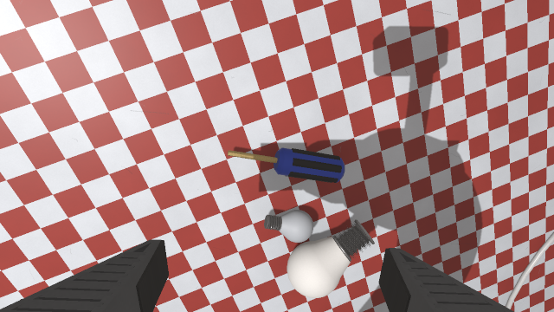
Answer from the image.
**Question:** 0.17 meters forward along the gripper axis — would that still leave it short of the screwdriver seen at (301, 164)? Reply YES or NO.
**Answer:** NO

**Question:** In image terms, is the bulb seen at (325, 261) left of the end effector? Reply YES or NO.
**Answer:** NO

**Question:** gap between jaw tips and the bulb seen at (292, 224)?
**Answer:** It's 0.14 meters.

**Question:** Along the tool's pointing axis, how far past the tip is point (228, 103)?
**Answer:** 0.14 meters.

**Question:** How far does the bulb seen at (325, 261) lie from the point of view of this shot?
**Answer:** The camera is 0.25 meters from the bulb seen at (325, 261).

